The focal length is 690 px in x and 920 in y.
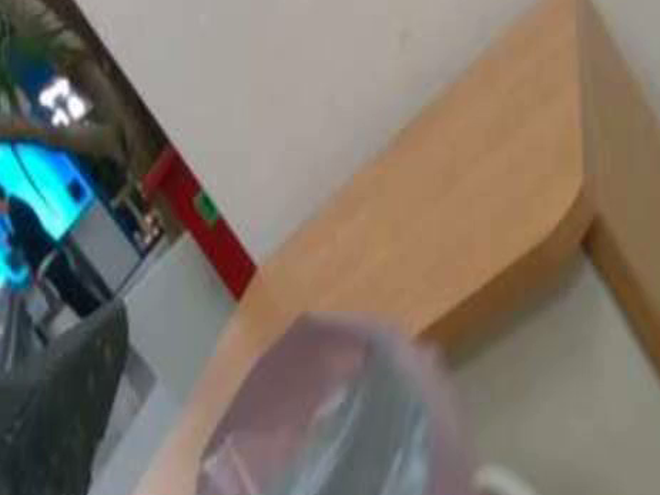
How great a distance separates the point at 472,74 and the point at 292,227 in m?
0.25

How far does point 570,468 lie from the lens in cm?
37.3

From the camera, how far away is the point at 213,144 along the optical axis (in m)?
0.77

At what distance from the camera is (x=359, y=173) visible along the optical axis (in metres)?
0.72

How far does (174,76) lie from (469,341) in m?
0.49

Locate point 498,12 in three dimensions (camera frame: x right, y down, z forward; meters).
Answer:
(0.156, -0.164, 0.637)

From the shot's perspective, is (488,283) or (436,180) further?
(436,180)

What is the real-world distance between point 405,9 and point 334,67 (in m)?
0.09

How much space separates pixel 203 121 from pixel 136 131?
513mm

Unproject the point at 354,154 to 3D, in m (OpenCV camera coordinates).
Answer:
(0.026, -0.073, 0.726)

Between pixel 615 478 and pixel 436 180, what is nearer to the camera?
pixel 615 478

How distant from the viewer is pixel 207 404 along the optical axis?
58.1 cm

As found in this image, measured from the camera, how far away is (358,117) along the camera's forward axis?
711 mm

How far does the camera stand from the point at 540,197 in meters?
0.35

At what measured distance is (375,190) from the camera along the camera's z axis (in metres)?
0.63

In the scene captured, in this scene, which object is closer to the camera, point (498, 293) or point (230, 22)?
point (498, 293)

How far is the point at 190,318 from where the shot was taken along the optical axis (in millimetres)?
1150
